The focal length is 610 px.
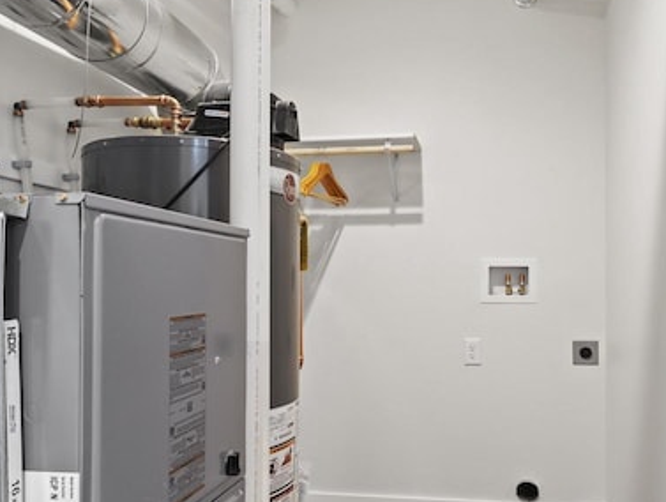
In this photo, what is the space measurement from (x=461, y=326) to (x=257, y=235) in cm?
179

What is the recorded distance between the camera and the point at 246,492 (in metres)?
1.33

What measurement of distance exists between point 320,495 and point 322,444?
26cm

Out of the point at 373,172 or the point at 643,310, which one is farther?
the point at 373,172

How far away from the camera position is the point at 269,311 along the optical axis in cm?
147

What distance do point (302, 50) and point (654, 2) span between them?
1.73 m

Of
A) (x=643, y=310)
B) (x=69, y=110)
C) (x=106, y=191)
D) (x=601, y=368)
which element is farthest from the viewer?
(x=601, y=368)

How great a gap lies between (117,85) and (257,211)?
0.96m

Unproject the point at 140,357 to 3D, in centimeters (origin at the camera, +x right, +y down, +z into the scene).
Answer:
(-28, 16, 93)

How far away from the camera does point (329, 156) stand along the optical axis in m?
3.13

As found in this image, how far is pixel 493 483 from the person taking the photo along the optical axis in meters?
2.84

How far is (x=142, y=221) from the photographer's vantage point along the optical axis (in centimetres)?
94

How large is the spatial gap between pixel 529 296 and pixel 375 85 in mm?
1300

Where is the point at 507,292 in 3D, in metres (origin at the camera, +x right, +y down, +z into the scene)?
(0.86, 0.21, 2.90)

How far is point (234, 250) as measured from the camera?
4.12 feet

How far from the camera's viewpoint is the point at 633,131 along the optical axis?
7.54 feet

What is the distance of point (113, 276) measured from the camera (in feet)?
2.84

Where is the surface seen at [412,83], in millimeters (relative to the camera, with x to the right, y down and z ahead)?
(406, -829, 3054)

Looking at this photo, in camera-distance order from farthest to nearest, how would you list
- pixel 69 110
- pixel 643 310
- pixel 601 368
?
pixel 601 368, pixel 643 310, pixel 69 110

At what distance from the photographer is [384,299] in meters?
3.04

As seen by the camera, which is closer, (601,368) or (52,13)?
(52,13)

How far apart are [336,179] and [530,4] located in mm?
1261

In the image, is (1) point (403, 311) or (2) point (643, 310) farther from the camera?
(1) point (403, 311)
